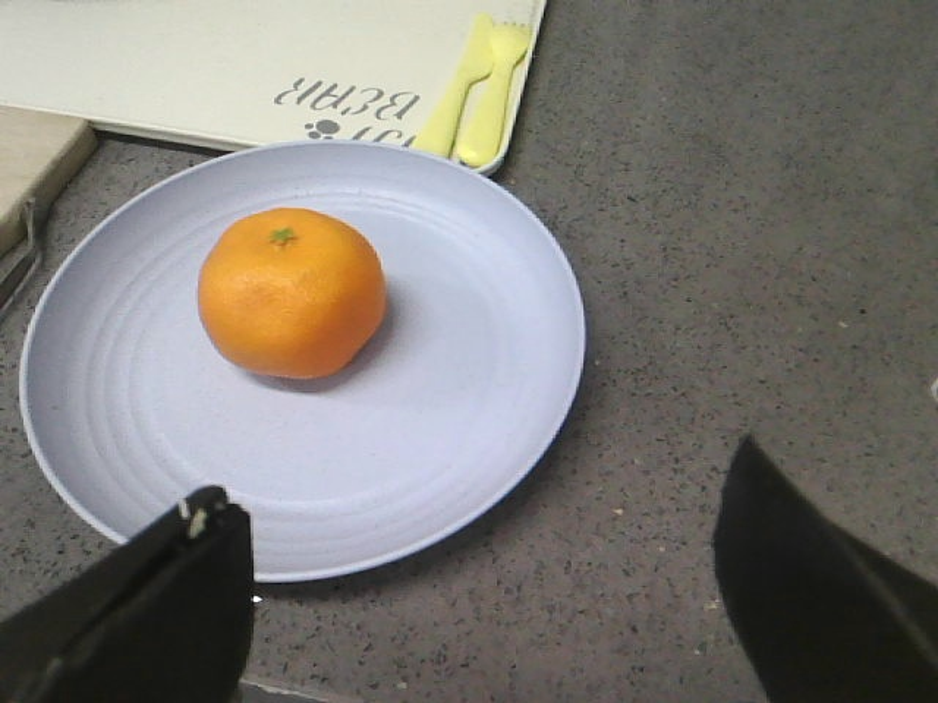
[request] gripper to the orange: go left or go right?
[reply] Left
[request] gripper to the plate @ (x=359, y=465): go left or go right?
[reply] Left
[request] Is the orange beyond where the jaws end up after a 320 mm advance along their pointing direction?
[reply] No
[request] How far must the jaws travel forward to reach the level of the plate in mm? A rough figure will do.
[reply] 155 mm
